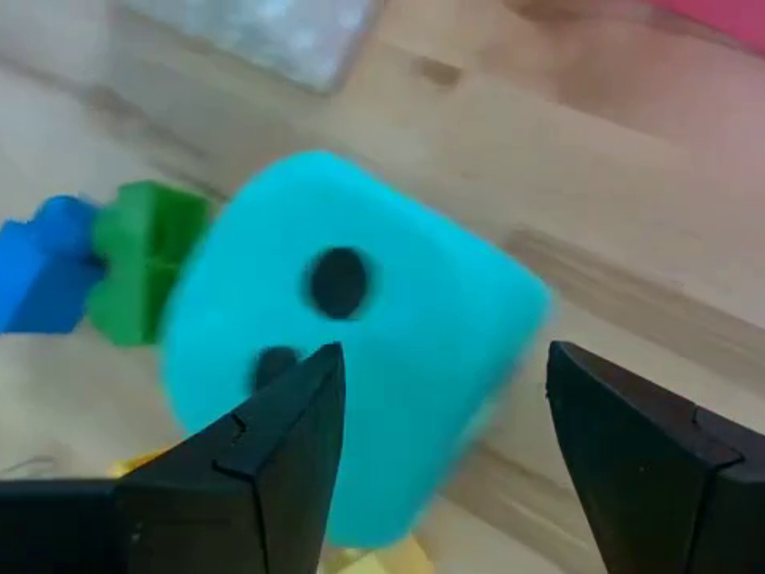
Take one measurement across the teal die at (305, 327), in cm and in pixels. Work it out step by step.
True size ≈ 8.2 cm
Edge pixels: (191, 255), (473, 433)
Size in pixels = √((473 − 191)² + (433 − 255)²) = 333 px
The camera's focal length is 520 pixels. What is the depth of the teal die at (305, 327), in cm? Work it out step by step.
Depth = focal length × true size ÷ size in pixels = 520 × 8.2 ÷ 333 = 12.8 cm
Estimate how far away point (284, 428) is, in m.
0.070
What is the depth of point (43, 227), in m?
0.216
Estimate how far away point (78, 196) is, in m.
0.249
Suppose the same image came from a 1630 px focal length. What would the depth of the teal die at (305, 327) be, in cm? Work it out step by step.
Depth = focal length × true size ÷ size in pixels = 1630 × 8.2 ÷ 333 = 40.1 cm
